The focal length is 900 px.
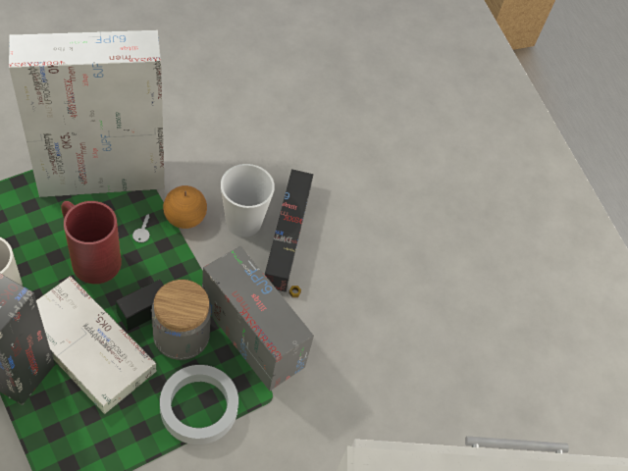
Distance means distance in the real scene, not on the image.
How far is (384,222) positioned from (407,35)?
0.419 meters

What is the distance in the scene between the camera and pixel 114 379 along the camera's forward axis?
118.7 centimetres

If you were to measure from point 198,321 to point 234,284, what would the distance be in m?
0.071

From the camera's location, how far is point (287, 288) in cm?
132.8

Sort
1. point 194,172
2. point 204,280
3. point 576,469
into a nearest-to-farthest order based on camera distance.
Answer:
1. point 576,469
2. point 204,280
3. point 194,172

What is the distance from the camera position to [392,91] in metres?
1.565

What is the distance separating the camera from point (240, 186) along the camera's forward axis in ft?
4.438

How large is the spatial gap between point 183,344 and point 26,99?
384 mm

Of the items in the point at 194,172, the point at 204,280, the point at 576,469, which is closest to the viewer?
the point at 576,469

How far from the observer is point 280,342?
1162 millimetres

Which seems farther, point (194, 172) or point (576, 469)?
point (194, 172)

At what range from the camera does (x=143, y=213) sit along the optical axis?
136.5 centimetres

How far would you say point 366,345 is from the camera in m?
1.294

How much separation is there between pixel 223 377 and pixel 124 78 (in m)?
0.419

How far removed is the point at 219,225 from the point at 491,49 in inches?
25.11

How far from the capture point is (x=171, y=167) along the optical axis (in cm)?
142.0

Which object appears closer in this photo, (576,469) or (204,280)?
(576,469)

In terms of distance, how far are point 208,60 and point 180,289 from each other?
521 millimetres

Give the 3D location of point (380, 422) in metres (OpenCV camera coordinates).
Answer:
(0.091, 0.258, 1.234)

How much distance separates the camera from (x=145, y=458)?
1.165 metres

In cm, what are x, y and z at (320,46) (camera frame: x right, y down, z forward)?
(1.1, -33.8, 160.1)

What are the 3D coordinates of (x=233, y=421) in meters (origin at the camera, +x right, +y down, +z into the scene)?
(-0.108, 0.247, 1.190)
